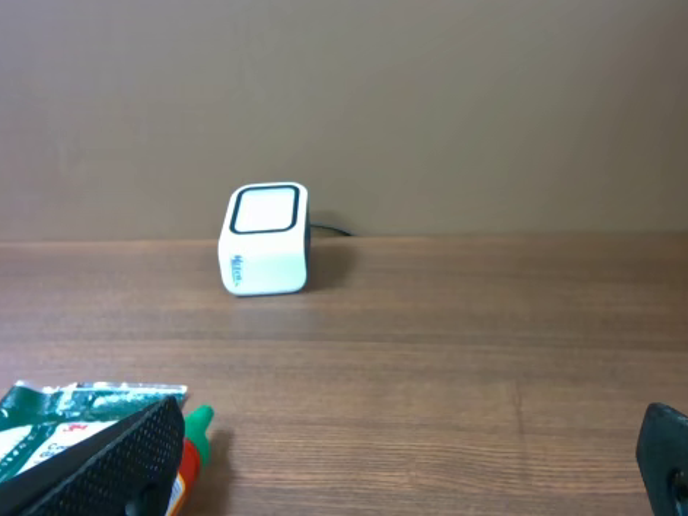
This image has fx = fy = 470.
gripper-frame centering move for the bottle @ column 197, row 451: 0.14 metres left / 0.17 metres down.
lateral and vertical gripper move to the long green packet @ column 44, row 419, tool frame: 0.27 metres left / 0.19 metres down.
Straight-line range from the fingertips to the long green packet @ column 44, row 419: 0.38 metres.
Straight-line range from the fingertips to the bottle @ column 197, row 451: 0.26 metres.
